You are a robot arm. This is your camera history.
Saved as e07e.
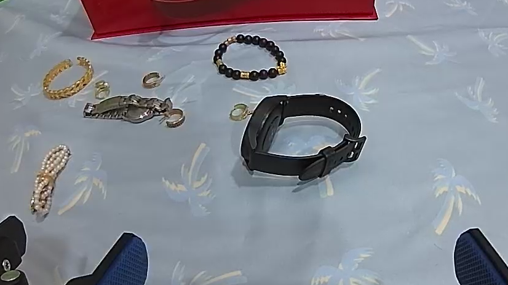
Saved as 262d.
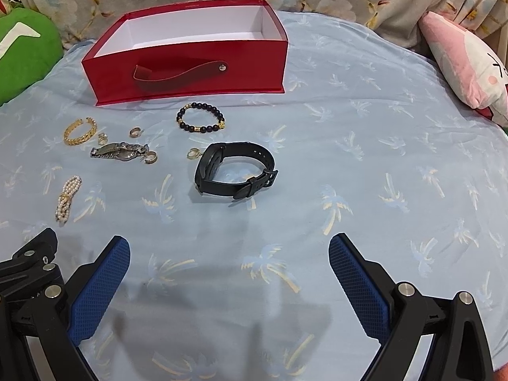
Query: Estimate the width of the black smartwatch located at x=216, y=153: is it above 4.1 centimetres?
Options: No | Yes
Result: Yes
